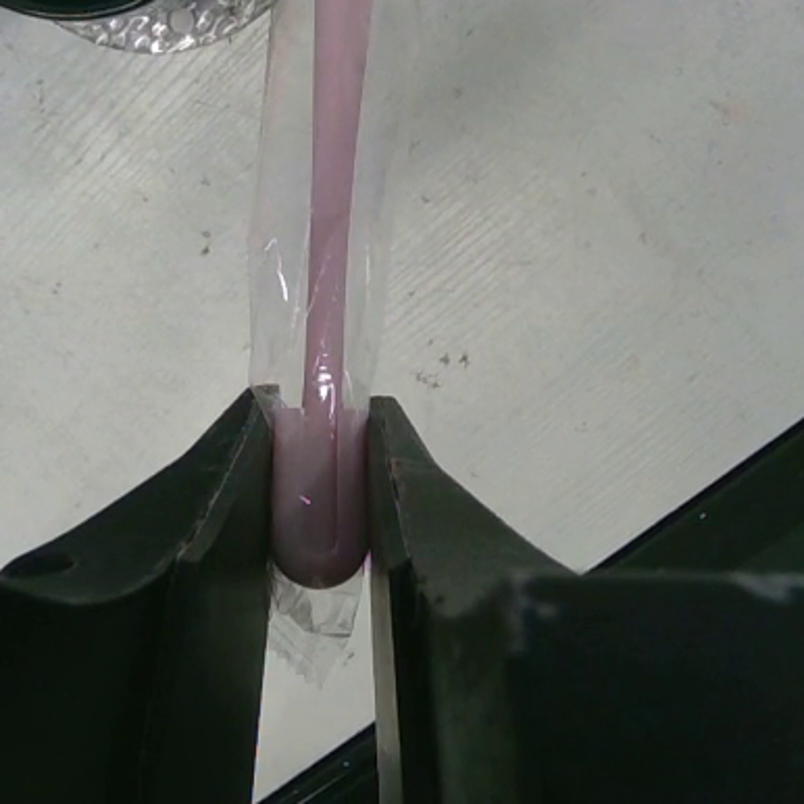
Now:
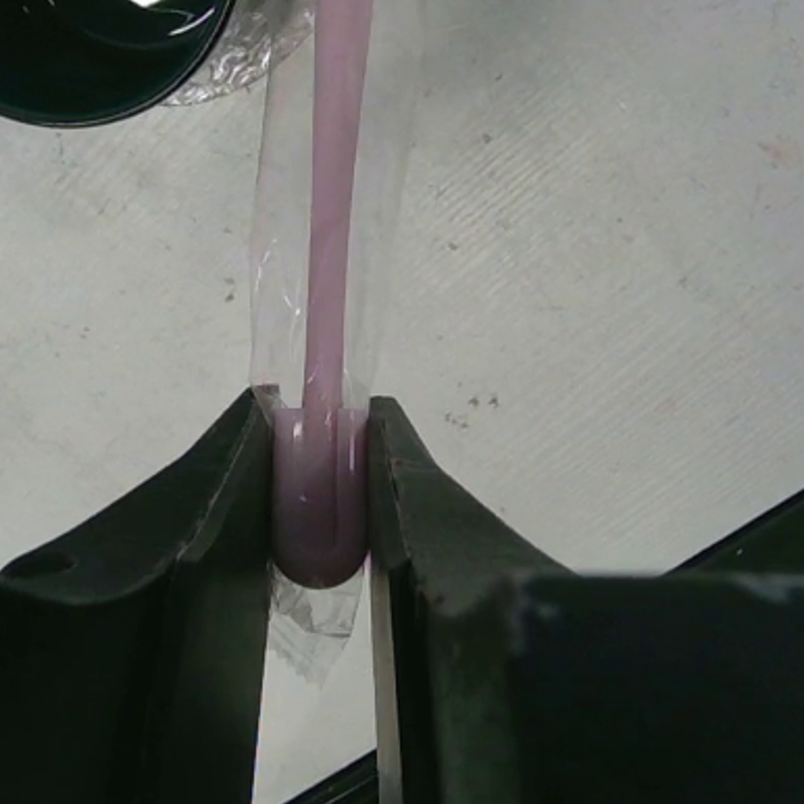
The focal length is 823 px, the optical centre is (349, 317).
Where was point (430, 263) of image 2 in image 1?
[403, 216]
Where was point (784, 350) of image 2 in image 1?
[739, 306]
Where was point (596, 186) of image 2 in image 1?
[561, 140]
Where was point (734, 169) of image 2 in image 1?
[688, 126]
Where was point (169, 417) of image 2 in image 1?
[139, 379]
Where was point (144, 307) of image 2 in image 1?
[119, 261]
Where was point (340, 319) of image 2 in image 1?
moved
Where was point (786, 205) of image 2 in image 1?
[737, 161]
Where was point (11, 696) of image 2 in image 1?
on the gripper
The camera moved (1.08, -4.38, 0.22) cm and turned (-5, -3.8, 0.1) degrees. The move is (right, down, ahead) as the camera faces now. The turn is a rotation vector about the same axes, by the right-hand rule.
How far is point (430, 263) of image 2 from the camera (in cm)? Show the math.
Same point in image 1: (403, 216)
Lens distortion: small
Corrected for the turn = (403, 216) rotated by (5, 3.8, -0.1) degrees = (459, 141)
Shift in y = 141 - 263 = -122 px
Pixels from centre = 141 - 317 = -176 px
Depth = (focal length * move down - pixels from centre * move ahead) / shift = (823 * (-4.38) - (-176) * 0.22) / (-122) = (-3604.74 - (-38.72)) / (-122) = -3566.02 / (-122) = 29.2 cm
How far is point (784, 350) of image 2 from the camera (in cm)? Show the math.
Same point in image 1: (739, 306)
Lens distortion: small
Corrected for the turn = (739, 306) rotated by (5, 3.8, -0.1) degrees = (810, 231)
Shift in y = 231 - 350 = -119 px
Pixels from centre = 231 - 317 = -86 px
Depth = (focal length * move down - pixels from centre * move ahead) / shift = (823 * (-4.38) - (-86) * 0.22) / (-119) = (-3604.74 - (-18.92)) / (-119) = -3585.82 / (-119) = 30.1 cm
